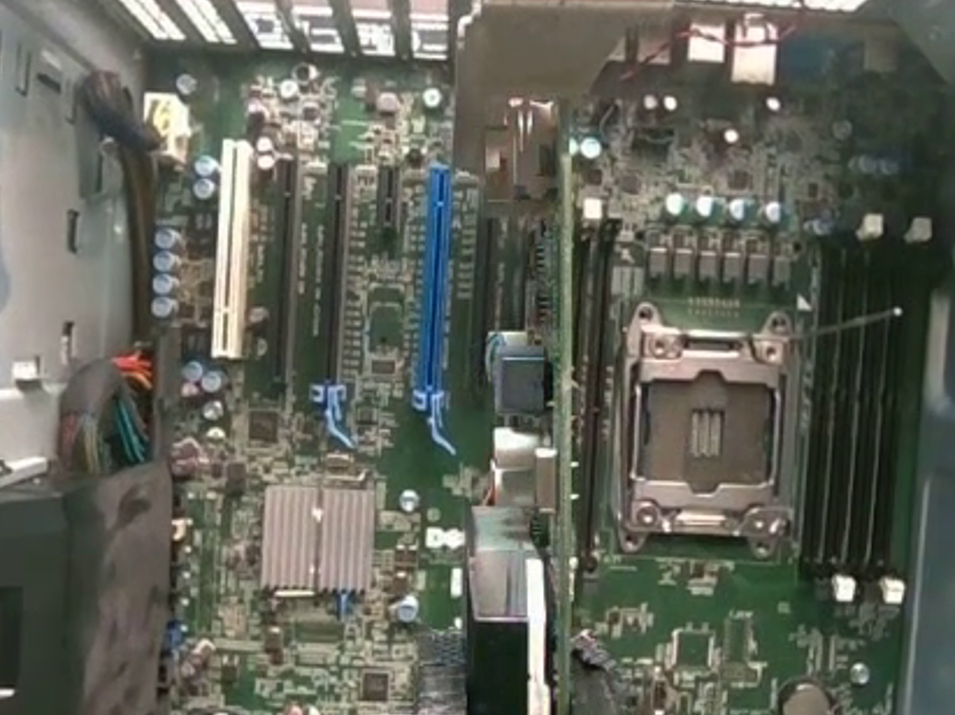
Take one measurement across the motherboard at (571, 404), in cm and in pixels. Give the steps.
Physical size ≈ 30.8 cm
Edge pixels: (175, 414), (916, 396)
Size in the image = √((916 - 175)² + (414 - 396)²) = 741 px
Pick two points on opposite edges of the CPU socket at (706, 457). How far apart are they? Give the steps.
Physical size ≈ 8.5 cm
Edge pixels: (706, 330), (706, 535)
Size in the image = 535 - 330 = 205 px
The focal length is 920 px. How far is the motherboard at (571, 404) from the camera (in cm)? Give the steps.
Distance = focal length · physical size / size in the image = 920 · 30.8 / 741 = 38.2 cm
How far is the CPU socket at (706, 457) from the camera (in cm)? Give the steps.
Distance = focal length · physical size / size in the image = 920 · 8.5 / 205 = 38.1 cm
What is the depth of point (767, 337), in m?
0.38
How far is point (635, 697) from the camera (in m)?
0.38
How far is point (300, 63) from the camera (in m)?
0.37
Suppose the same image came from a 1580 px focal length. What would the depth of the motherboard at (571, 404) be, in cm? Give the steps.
Distance = focal length · physical size / size in the image = 1580 · 30.8 / 741 = 65.7 cm
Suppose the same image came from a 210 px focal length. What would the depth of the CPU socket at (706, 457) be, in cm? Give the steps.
Distance = focal length · physical size / size in the image = 210 · 8.5 / 205 = 8.7 cm
